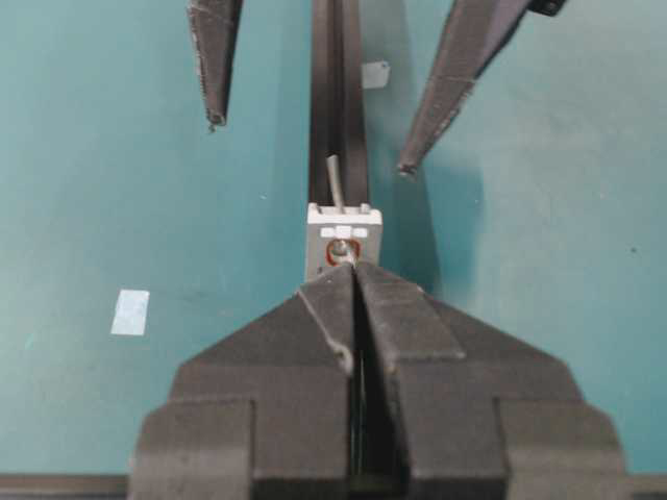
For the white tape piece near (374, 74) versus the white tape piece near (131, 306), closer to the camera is the white tape piece near (131, 306).
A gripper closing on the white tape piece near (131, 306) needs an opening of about 1.1 cm.
